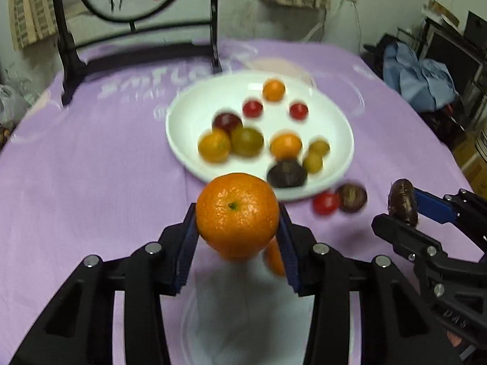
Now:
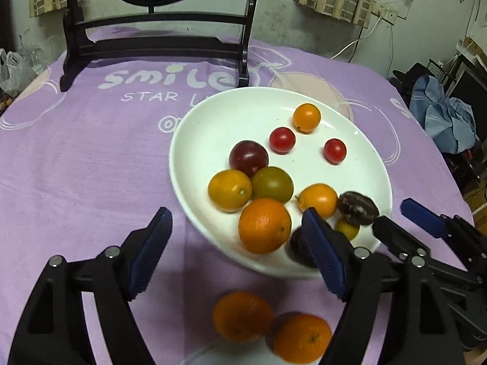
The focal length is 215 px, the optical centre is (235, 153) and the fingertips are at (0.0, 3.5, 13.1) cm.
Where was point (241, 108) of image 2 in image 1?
[217, 91]
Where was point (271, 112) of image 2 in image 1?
[243, 90]
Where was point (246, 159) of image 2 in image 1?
[224, 125]
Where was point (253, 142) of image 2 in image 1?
[227, 113]
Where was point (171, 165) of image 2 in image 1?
[169, 138]
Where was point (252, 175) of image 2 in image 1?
[230, 135]
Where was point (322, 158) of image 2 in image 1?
[289, 117]
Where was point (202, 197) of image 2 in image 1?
[195, 156]
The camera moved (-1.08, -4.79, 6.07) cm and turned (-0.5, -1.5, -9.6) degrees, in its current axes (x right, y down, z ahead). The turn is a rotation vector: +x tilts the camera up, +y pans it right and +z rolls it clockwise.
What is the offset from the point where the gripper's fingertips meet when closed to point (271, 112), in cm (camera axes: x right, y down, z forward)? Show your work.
Match in image 1: (243, 90)
Lens distortion: too large to triangulate
Depth ~ 29.3 cm
Right of the camera ~ 5.0 cm
Down from the camera ~ -5.8 cm
From the fingertips = (right, down, depth) - fingertips = (5.0, -5.8, 29.3) - (0.0, 3.5, 13.1) = (5.0, -9.3, 16.2) cm
Between the fingers? no
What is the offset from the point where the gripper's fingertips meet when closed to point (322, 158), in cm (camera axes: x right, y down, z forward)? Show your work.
Match in image 1: (289, 117)
Lens distortion: small
Without the rotation = (289, 117) rotated by (0.5, 1.5, 9.6) degrees = (301, 125)
Disparity in y = 125 - 158 = -33 px
Pixels from centre = 125 - 153 = -28 px
Depth = (focal length * move down - pixels from centre * move ahead) / disparity = (215 * (-4.79) - (-28) * 6.07) / (-33) = (-1029.85 - (-169.96)) / (-33) = -859.89 / (-33) = 26.1 cm
Right of the camera ~ 11.2 cm
Down from the camera ~ 0.6 cm
From the fingertips = (right, down, depth) - fingertips = (11.2, 0.6, 26.1) - (0.0, 3.5, 13.1) = (11.2, -2.9, 13.0) cm
Between the fingers? no
